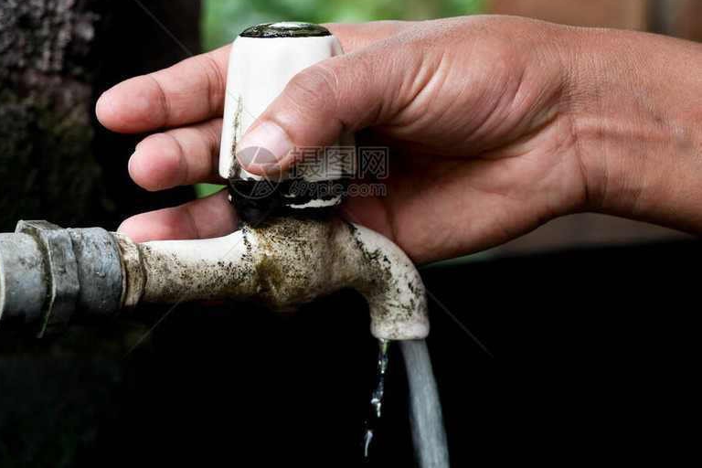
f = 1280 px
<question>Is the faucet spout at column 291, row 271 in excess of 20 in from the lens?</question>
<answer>Nope.</answer>
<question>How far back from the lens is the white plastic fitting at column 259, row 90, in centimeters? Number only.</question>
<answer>36.2</answer>
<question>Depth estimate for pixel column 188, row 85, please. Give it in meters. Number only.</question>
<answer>0.432</answer>
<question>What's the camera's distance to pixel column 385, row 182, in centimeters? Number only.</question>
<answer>46.2</answer>
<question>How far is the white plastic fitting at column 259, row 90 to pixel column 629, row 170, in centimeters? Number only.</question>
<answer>15.3</answer>
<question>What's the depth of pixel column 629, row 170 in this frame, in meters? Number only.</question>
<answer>0.445</answer>
